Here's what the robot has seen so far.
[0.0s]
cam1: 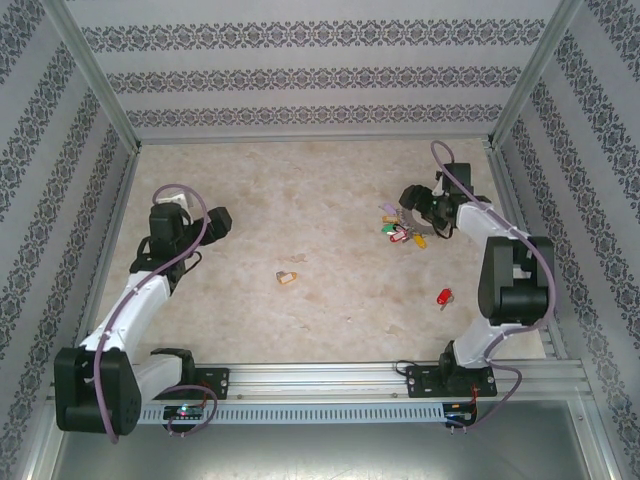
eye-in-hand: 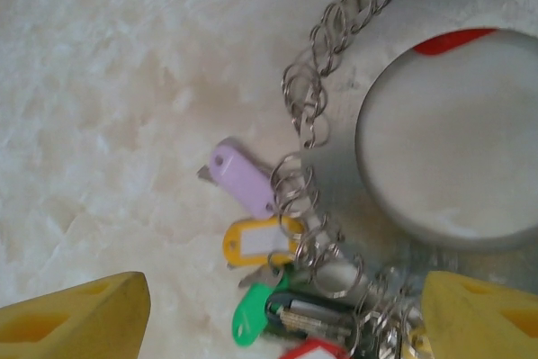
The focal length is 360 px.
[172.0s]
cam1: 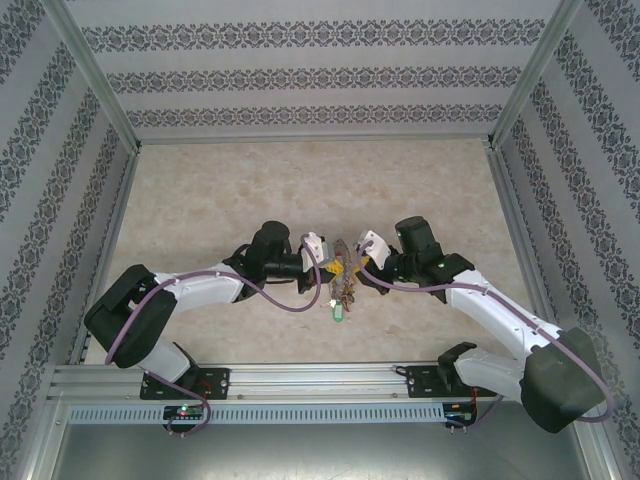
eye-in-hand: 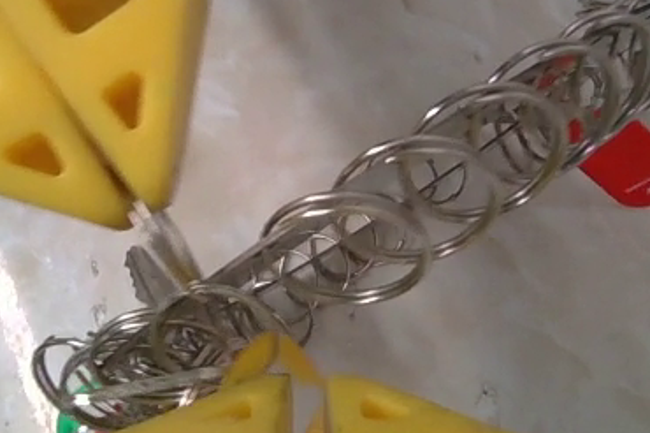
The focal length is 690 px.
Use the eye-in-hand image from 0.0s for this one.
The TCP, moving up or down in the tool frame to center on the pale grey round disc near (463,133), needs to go 1.8 cm up.
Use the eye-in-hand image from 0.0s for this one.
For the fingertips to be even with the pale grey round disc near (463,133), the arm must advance 6.3 cm.
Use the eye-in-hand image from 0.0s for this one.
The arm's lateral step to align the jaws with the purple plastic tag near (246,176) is 2.0 cm to the left.
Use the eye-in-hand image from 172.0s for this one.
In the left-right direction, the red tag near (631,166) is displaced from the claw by 9.8 cm to the right.
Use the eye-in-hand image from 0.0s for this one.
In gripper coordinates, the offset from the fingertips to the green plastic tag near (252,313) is 1.6 cm to the left, 7.6 cm down and 5.6 cm forward.
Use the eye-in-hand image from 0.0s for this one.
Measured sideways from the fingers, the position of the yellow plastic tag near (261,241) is 1.2 cm to the left.
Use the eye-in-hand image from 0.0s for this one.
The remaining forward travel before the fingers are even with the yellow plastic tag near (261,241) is 7.7 cm.
